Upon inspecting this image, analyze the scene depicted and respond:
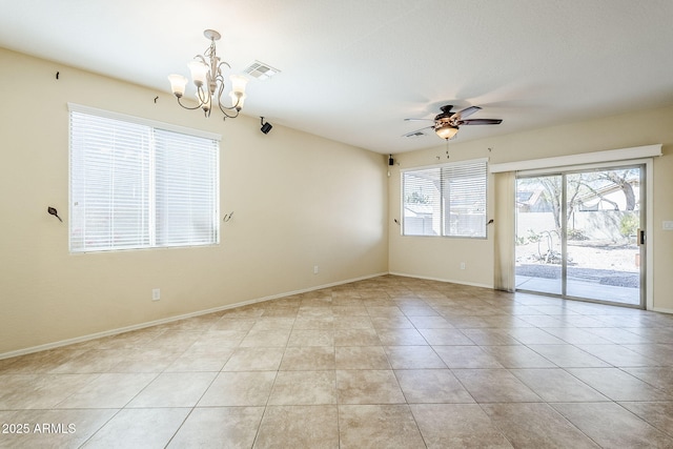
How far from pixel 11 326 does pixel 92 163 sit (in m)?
1.70

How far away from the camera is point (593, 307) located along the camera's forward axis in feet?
13.3

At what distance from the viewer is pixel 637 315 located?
145 inches

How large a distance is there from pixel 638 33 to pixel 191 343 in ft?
16.2

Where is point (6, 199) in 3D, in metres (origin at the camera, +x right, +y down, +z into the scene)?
(-3.03, -0.23, 2.55)

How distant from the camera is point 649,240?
3918 mm

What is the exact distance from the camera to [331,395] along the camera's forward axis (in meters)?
1.99

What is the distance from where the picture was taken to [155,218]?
133 inches

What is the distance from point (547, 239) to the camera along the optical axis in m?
4.76

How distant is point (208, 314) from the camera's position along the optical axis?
3746 millimetres

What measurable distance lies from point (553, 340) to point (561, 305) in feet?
5.49

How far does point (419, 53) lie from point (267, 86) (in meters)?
1.73

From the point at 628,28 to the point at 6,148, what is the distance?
5491mm

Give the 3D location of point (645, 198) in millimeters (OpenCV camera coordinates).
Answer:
(4431, -377, 3973)

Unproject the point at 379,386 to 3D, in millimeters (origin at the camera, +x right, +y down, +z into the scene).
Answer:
(324, 1231, 2104)

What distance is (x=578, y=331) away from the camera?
124 inches

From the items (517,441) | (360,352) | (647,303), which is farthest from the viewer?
(647,303)

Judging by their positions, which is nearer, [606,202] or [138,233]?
[138,233]

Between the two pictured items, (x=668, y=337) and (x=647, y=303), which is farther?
(x=647, y=303)

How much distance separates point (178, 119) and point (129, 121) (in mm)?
529

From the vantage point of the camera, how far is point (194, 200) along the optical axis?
3717 millimetres

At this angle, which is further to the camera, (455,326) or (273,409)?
(455,326)

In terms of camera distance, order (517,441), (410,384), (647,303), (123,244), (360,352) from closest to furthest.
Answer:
(517,441), (410,384), (360,352), (123,244), (647,303)
